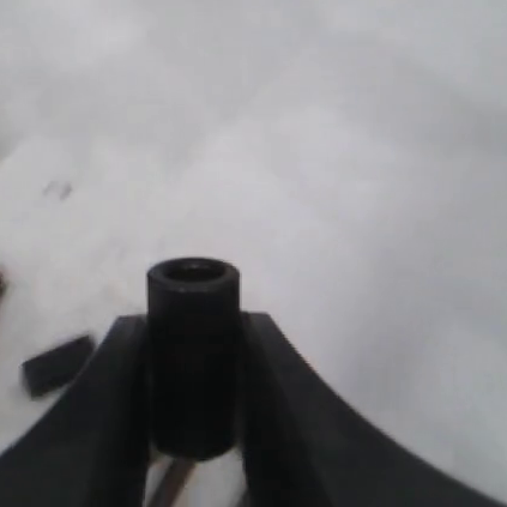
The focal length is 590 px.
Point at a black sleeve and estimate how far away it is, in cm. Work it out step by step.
Pixel: (193, 315)
Edge pixels: (194, 258), (194, 460)
Span in pixels = 460 - 258 = 202 px
Physical span ≈ 3.8 cm
Distance = focal length · physical span / span in pixels = 590 · 3.8 / 202 = 11.1 cm
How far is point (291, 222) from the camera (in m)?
0.421
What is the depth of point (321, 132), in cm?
49.8
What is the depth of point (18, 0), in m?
0.480
